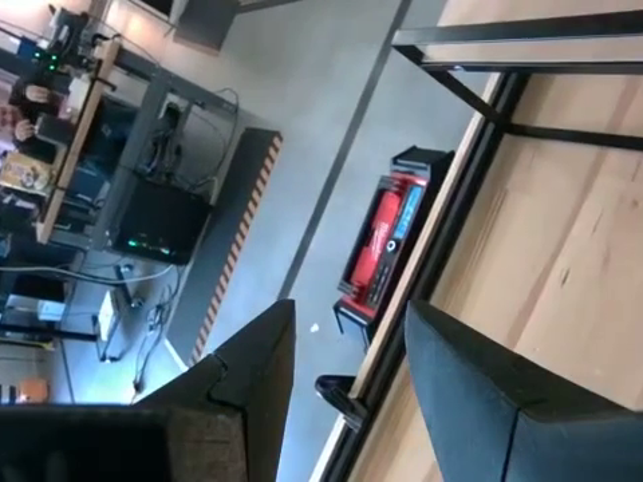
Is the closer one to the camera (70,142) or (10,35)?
(70,142)

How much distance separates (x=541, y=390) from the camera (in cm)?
6.3

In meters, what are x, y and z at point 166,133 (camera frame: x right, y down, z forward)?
(-1.116, -0.775, 3.107)

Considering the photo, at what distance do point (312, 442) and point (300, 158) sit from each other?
1.34 metres

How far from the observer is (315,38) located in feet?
8.06

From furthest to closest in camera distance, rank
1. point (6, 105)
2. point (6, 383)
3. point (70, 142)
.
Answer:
1. point (6, 383)
2. point (6, 105)
3. point (70, 142)

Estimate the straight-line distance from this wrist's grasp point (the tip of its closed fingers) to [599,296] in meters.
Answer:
0.30

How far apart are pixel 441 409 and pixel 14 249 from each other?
408.9cm

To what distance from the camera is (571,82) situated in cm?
39.1

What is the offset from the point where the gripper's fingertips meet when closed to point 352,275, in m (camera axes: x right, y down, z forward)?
(0.076, 0.073, 1.068)

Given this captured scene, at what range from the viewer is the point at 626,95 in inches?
13.93

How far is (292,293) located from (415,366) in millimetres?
1941

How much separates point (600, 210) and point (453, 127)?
1.30 metres

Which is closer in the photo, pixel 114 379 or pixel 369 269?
pixel 369 269

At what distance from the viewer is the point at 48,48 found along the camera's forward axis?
9.124 ft

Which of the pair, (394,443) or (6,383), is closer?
(394,443)

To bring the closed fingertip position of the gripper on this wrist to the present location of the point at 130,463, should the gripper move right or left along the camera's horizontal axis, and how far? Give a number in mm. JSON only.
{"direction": "left", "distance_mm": 25}

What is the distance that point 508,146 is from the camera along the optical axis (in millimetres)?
421

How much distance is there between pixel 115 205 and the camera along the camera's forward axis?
2.79 metres

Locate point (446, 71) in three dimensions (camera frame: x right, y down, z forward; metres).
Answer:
(0.099, -0.134, 0.345)

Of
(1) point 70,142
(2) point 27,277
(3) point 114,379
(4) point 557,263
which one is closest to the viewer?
(4) point 557,263

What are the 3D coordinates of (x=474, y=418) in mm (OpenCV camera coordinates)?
(25, 29, 71)

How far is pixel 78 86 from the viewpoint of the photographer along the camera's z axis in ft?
8.42

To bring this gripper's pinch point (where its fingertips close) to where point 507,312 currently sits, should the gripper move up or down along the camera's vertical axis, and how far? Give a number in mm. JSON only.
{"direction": "down", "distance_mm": 43}

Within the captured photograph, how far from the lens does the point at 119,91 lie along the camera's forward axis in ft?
9.31

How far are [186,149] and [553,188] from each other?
3.14 m

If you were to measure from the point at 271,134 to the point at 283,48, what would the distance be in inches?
24.14
